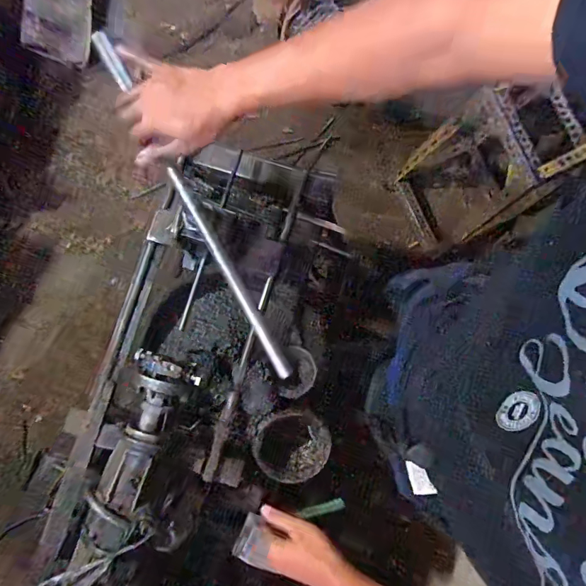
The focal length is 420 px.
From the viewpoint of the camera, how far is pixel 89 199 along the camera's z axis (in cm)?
138.8

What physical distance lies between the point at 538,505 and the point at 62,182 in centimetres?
152.4

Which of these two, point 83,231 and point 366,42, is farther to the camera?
point 83,231

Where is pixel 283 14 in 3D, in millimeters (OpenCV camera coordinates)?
(-29, -851, 1274)

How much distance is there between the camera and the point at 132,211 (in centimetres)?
143.8

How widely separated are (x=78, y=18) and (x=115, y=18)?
0.129m

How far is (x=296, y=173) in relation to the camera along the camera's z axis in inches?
27.80

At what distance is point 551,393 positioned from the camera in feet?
0.805

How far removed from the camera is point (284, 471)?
2.240ft

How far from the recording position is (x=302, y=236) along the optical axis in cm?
75.1

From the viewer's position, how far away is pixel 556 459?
230 millimetres

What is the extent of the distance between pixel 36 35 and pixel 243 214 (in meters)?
1.061

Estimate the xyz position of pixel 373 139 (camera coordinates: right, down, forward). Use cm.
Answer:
(13.0, -25.0, 67.7)

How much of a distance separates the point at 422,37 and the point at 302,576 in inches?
22.71

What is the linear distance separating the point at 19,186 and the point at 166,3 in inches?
33.37

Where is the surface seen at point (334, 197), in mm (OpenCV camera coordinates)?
(72, -165, 721)

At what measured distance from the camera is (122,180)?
1426mm

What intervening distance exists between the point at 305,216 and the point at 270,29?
3.249 feet

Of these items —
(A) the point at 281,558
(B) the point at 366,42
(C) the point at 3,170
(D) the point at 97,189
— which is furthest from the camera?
(D) the point at 97,189

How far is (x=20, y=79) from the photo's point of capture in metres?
1.292

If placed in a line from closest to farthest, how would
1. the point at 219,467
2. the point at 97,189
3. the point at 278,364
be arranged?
the point at 278,364
the point at 219,467
the point at 97,189

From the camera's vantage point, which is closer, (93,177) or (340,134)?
(340,134)

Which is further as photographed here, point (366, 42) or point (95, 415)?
point (95, 415)
